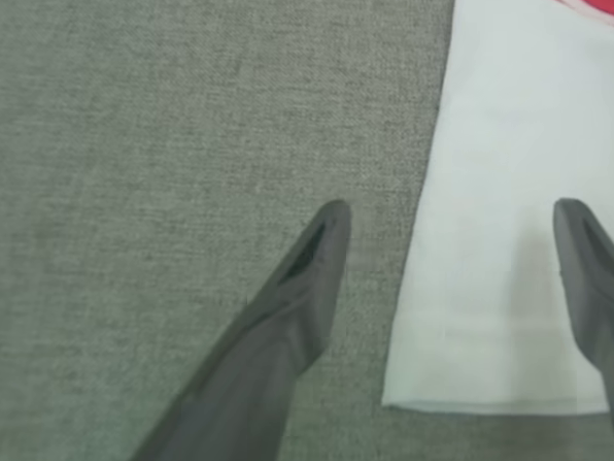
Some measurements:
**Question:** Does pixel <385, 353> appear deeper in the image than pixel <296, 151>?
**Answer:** no

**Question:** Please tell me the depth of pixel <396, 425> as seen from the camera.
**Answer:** 10.0 centimetres

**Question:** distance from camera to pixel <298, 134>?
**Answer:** 13.0 centimetres

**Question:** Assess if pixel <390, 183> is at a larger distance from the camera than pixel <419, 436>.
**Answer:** yes

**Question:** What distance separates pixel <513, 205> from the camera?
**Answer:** 11.3 centimetres

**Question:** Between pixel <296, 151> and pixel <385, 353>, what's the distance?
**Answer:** 5.4 centimetres

